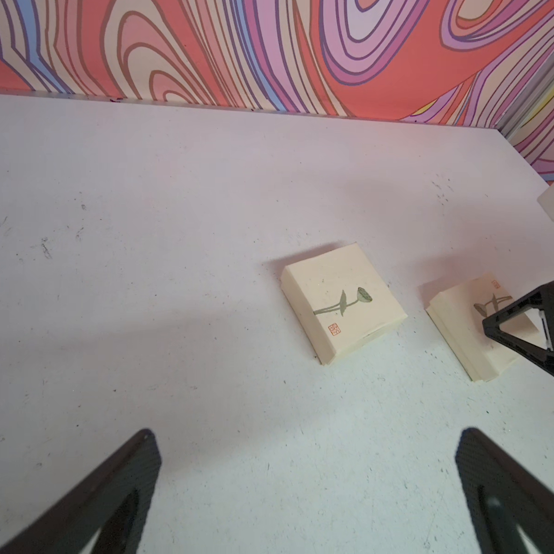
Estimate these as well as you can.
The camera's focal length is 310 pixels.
1. Compute the depth of the box at [346, 306] in camera coordinates.
Around 274 millimetres.
2. Give your best guess for how wide the box at [346, 306] is.
Around 90 millimetres.
